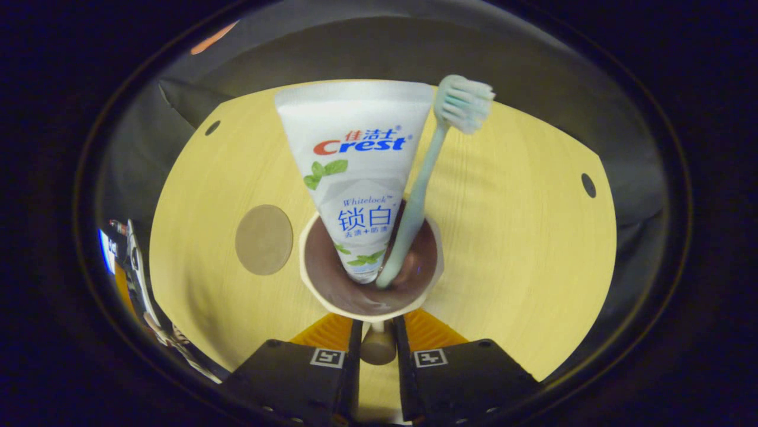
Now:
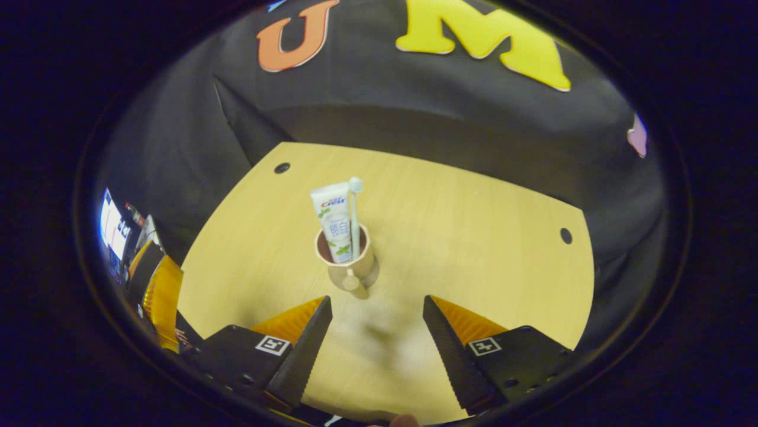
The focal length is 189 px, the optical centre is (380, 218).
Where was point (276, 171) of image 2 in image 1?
[207, 132]
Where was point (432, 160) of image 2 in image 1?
[384, 76]
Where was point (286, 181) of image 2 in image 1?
[214, 141]
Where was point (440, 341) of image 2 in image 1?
on the gripper
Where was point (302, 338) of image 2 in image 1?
on the gripper
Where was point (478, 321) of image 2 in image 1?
on the gripper
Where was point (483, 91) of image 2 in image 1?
out of view
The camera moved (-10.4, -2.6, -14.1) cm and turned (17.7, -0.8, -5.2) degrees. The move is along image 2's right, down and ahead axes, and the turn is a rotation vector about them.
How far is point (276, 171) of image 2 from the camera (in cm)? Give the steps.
Match in image 1: (207, 132)
Lens distortion: too large to triangulate
Estimated depth ≈ 49.5 cm
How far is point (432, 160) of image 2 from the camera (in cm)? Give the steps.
Match in image 1: (384, 76)
Lens distortion: too large to triangulate
Estimated depth ≈ 47.4 cm
